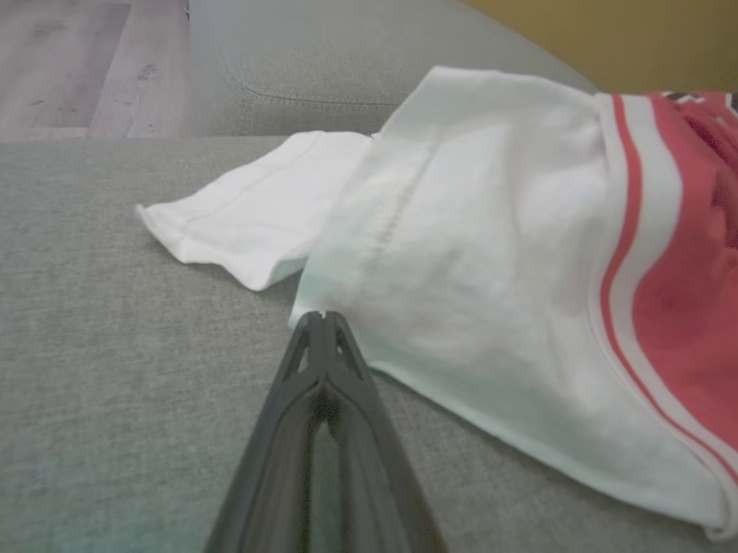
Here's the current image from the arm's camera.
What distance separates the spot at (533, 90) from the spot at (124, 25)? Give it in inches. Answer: 72
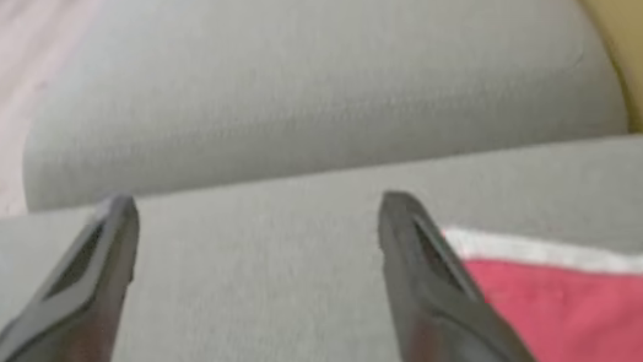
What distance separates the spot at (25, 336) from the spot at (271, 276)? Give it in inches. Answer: 10
